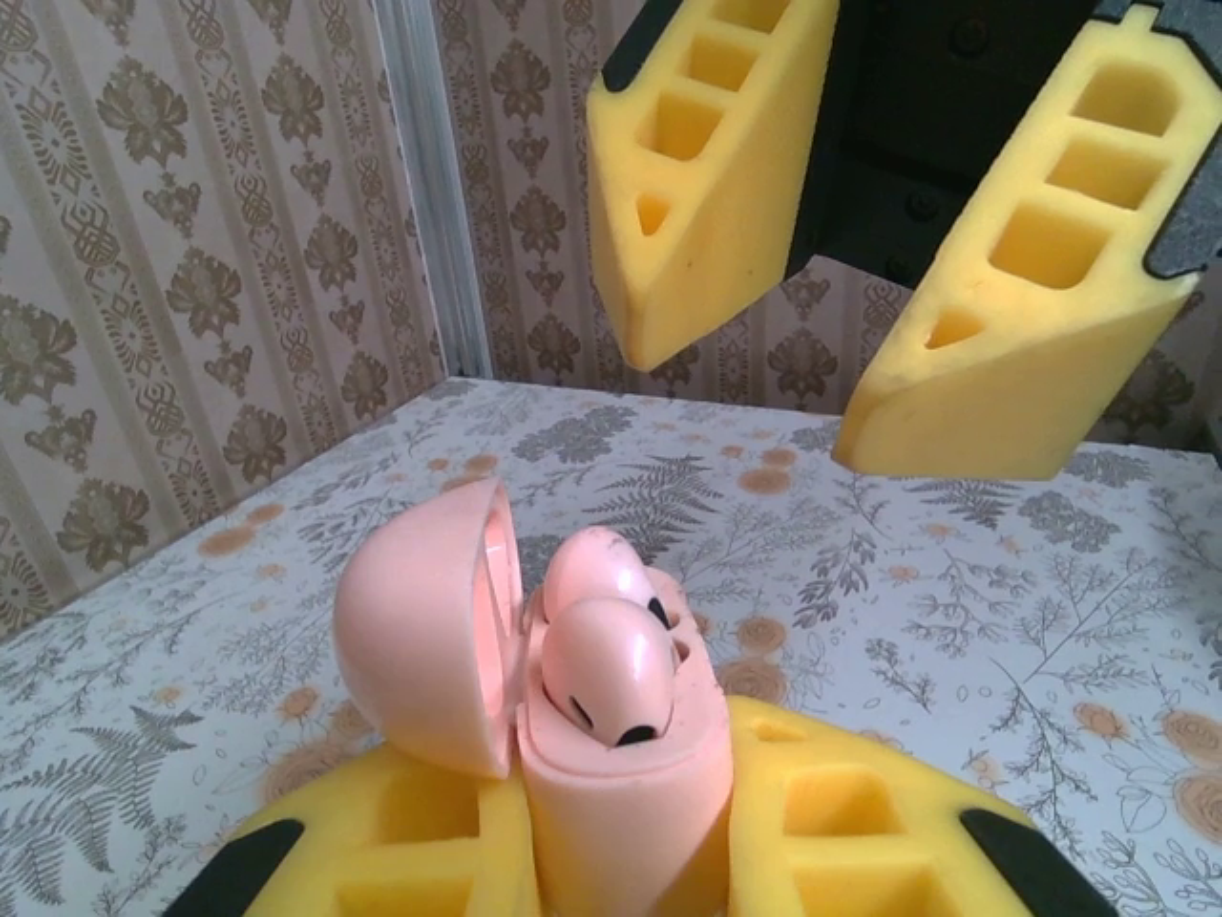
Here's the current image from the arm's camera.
[request] What does the tiny pink earbud at (608, 654) measure across (centimetres)?
[reply] 1.2 centimetres.
[request] How far into the scene is the pink charging case at (440, 631), counting from the camera?
(A) 6.2 centimetres
(B) 12.5 centimetres
[reply] A
